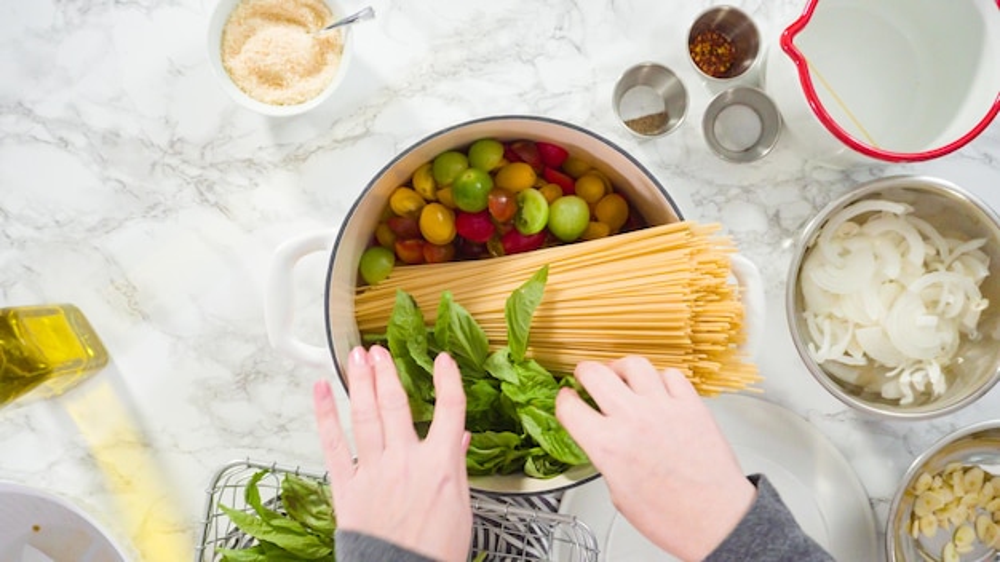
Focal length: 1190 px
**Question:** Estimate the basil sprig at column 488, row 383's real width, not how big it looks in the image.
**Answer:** 12.4 cm

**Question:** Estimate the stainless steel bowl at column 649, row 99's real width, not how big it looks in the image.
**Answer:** 5.4 cm

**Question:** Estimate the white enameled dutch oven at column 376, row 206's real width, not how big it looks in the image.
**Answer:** 26.3 cm

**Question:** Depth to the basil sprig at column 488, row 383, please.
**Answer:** 75.7 cm

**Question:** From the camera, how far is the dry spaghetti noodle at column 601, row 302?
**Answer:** 76.4 cm

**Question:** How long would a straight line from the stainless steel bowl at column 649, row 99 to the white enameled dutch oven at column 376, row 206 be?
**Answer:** 22.9 cm

